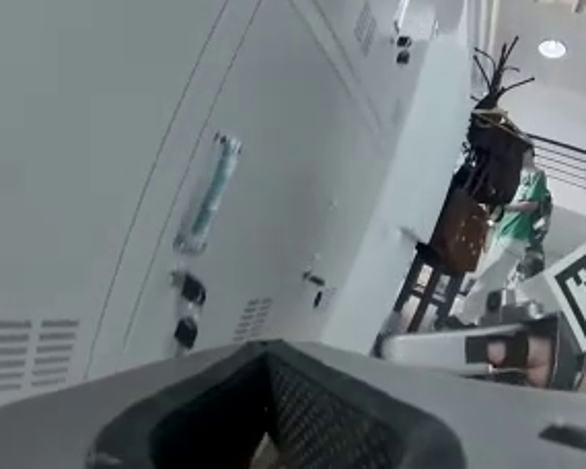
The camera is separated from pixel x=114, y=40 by 141 mm.
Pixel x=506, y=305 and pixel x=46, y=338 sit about 360 mm from each other.
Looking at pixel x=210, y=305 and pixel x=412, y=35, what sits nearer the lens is pixel x=210, y=305.
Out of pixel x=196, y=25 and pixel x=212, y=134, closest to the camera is pixel x=196, y=25.
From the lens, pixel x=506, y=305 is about 242 mm away.
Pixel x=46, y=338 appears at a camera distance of 181 mm.
